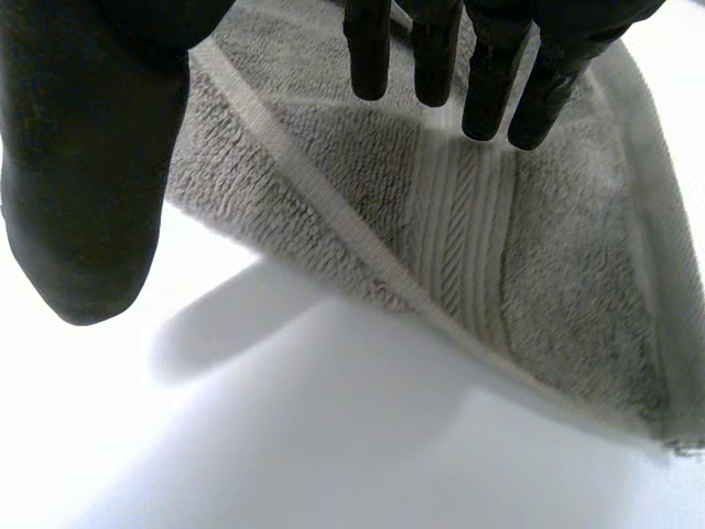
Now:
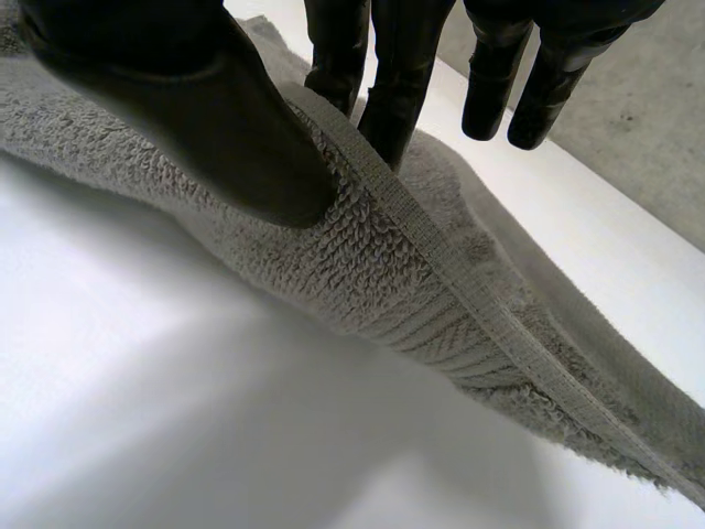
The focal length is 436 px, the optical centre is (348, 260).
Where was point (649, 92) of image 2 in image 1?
out of view
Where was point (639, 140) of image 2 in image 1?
out of view
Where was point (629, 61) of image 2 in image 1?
out of view
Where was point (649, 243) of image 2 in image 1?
out of view
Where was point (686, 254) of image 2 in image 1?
out of view
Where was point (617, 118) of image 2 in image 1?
out of view
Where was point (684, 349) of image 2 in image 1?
out of view
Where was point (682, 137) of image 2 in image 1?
out of view
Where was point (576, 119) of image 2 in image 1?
out of view
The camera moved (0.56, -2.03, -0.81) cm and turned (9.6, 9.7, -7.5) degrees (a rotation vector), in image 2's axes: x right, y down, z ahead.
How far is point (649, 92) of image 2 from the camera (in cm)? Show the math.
Match in image 1: out of view, so can't triangulate
Depth by eye ≈ 54.3 cm
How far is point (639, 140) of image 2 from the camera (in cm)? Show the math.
Match in image 1: out of view, so can't triangulate
Depth by eye ≈ 56.4 cm
